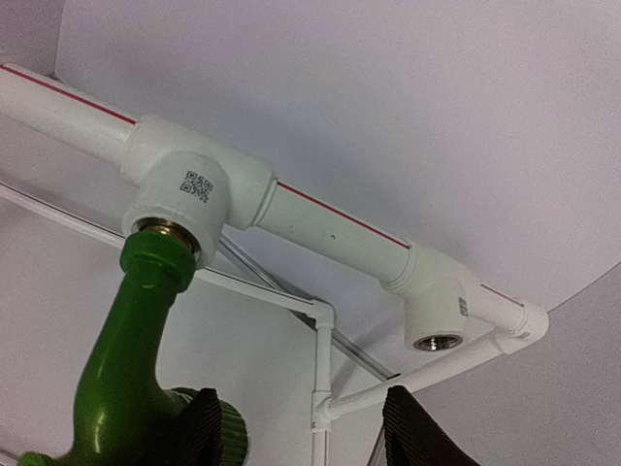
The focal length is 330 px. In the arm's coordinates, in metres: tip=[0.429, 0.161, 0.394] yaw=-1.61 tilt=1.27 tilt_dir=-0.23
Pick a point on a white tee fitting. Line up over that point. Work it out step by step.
White tee fitting: pixel (184, 189)
Spot straight below the gripper: (151, 452)
Gap right in the image ≈ -0.053 m, ignoring height (the point only appears right of the landing spot because of the viewpoint)
Gap up in the image ≈ 0.062 m
Image right, in the arm's axes = (cos(yaw), sin(yaw)) = (cos(-1.61), sin(-1.61)) = (-0.039, -0.999)
Image up, in the arm's axes = (-sin(yaw), cos(yaw)) = (0.999, -0.039)
Move = gap right * image right + gap up * image up = -0.053 * (-0.039, -0.999) + 0.062 * (0.999, -0.039) = (0.064, 0.051) m
New position = tip + move = (0.429, 0.161) + (0.064, 0.051) = (0.493, 0.212) m
Distance to move = sqrt(0.064^2 + 0.051^2) = 0.082 m
Already lined up (within 0.02 m)? 0.082 >= 0.02, so no
